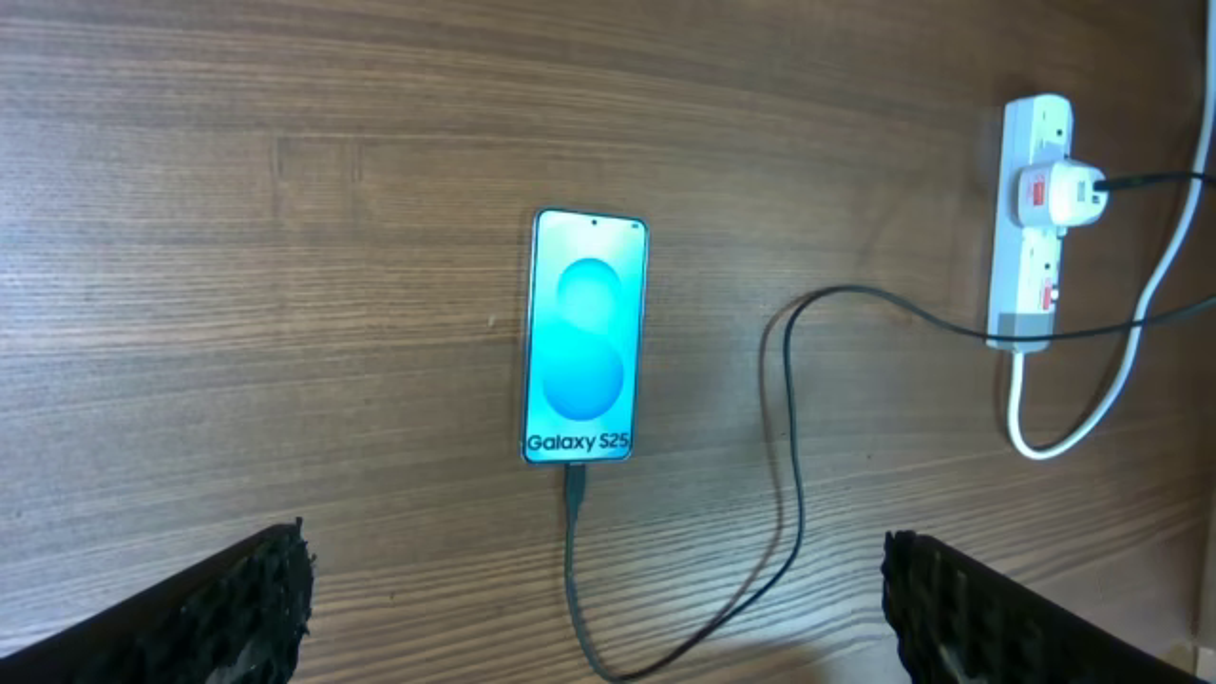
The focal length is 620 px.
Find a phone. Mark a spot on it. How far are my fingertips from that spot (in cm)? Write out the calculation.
Where the fingertips would meet: at (603, 562), depth ≈ 9.5 cm
Phone: at (589, 246), depth ≈ 35.5 cm
Forward = object depth - fingertip depth = 35.5 - 9.5 = 26.0 cm
Right of the fingertips ≈ -1.1 cm
Down from the fingertips ≈ -9.0 cm
Straight-line distance = √(forward² + right² + down²) = √(26.0² + (-1.1)² + (-9.0)²) = 27.5 cm
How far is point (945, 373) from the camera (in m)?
0.50
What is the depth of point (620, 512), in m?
0.39
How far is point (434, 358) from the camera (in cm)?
33.4
